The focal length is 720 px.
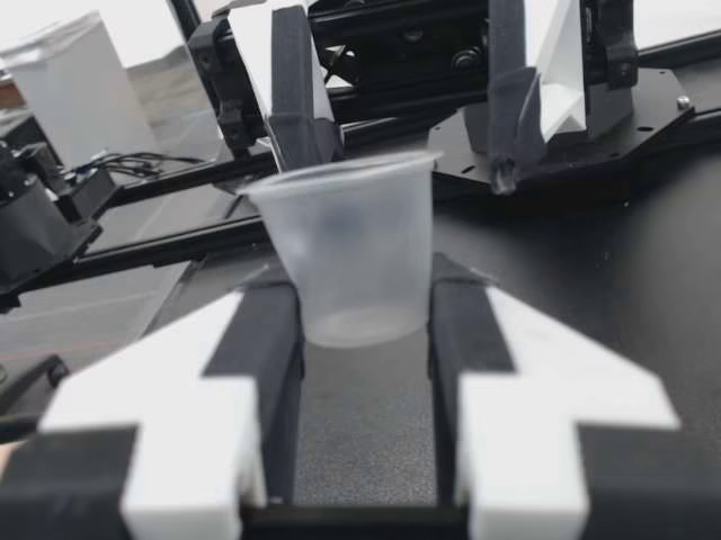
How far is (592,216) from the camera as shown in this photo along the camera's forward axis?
0.478 meters

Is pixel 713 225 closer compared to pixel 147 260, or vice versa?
pixel 713 225

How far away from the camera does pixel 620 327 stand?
373mm

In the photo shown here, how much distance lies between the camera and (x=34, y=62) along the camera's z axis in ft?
10.120

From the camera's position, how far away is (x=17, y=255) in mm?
675

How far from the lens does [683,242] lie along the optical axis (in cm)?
42.0

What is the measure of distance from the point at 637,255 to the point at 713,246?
0.041 meters

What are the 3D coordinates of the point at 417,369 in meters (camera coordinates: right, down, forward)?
(0.033, 0.049, 0.397)

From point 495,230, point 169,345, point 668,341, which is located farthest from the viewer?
point 495,230

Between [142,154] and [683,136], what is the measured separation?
1.937 ft

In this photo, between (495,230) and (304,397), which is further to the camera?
(495,230)

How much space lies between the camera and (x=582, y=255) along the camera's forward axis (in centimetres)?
44.1

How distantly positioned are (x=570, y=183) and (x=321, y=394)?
0.763ft

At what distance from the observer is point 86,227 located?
733mm

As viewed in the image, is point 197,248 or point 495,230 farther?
point 197,248

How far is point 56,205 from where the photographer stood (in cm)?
73.9

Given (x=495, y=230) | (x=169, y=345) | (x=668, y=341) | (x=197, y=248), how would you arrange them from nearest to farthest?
(x=169, y=345) → (x=668, y=341) → (x=495, y=230) → (x=197, y=248)

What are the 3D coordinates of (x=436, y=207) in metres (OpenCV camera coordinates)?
(0.062, -0.057, 0.565)

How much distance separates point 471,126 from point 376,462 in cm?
29.5

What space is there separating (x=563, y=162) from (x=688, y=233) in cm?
9.7

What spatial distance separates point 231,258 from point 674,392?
38.7 centimetres

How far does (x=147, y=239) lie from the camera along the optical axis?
0.666 meters

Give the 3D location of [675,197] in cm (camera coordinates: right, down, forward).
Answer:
(20.6, -5.4, 46.5)
